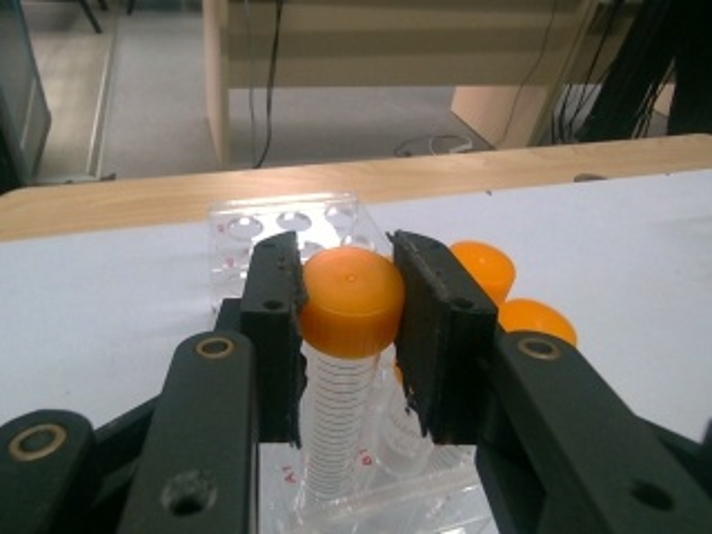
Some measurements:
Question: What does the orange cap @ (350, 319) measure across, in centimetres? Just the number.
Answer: 1.9

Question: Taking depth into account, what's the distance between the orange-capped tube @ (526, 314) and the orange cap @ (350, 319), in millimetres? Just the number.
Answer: 43

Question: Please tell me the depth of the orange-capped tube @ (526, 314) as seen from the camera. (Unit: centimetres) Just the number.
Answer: 10.9

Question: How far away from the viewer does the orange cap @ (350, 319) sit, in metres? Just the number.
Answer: 0.096

